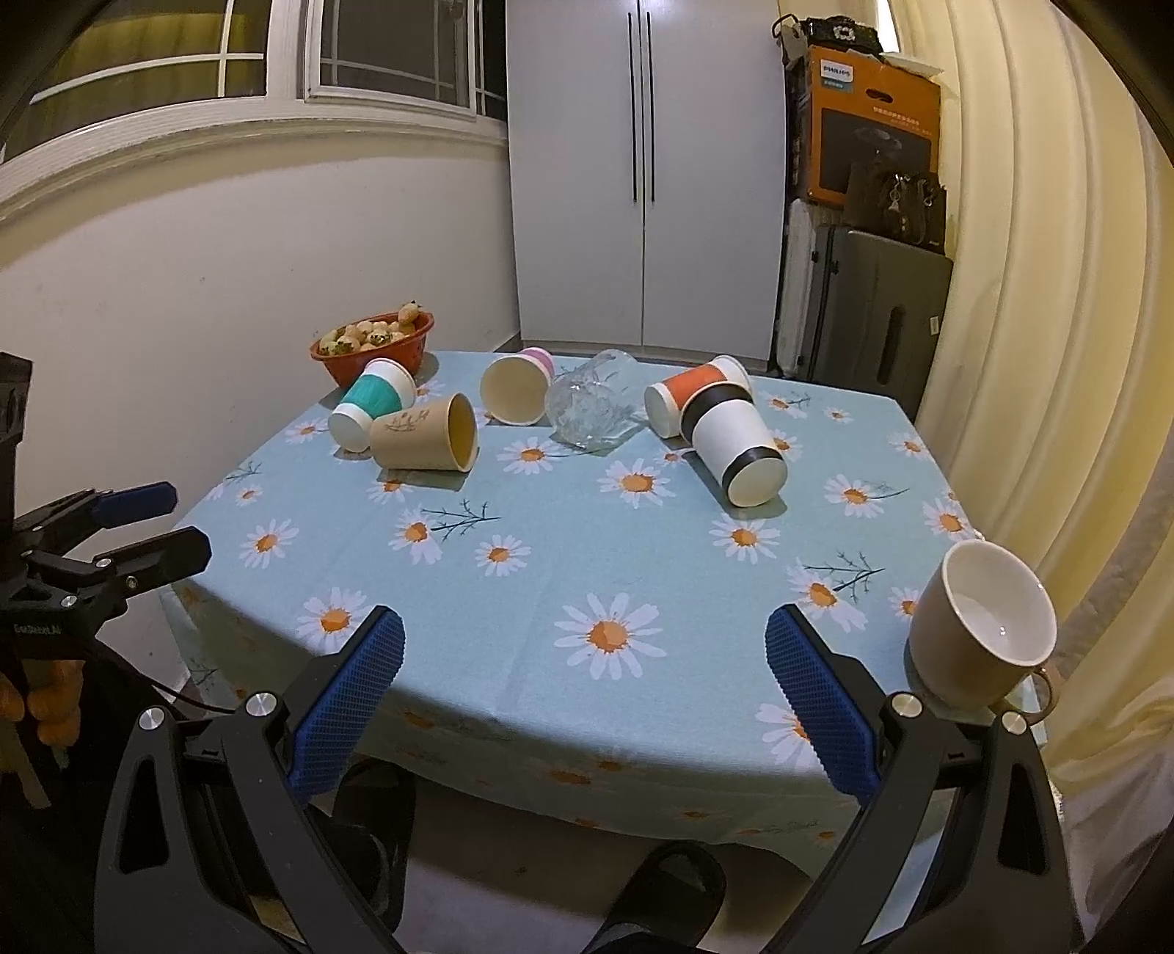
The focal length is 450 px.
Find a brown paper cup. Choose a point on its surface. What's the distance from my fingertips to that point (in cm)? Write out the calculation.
Where the fingertips would meet: pixel (585, 612), depth: about 12.9 cm
Brown paper cup: pixel (434, 435), depth: about 36.7 cm
Ahead = object depth - fingertip depth = 36.7 - 12.9 = 23.8 cm
Right of the fingertips: about -12.6 cm
Down from the fingertips: about -8.1 cm
Total distance = sqrt(ahead^2 + right^2 + down^2) = sqrt(23.8^2 + (-12.6)^2 + (-8.1)^2) = 28.1 cm
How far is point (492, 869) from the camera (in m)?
0.425
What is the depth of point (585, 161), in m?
1.325
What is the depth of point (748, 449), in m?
0.328
